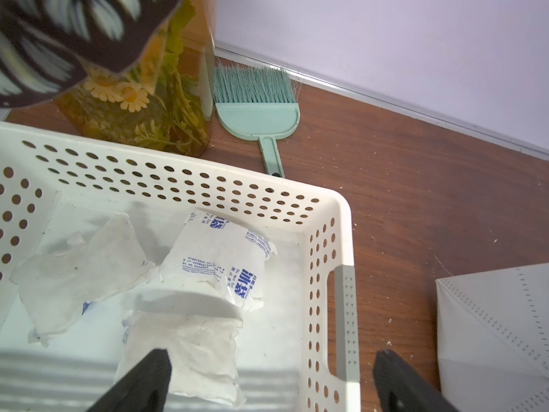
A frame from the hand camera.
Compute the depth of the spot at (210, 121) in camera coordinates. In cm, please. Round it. 29 cm
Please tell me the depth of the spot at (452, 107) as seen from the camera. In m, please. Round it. 0.46 m
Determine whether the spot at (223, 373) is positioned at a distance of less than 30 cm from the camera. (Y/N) Y
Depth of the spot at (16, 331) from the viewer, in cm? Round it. 18 cm
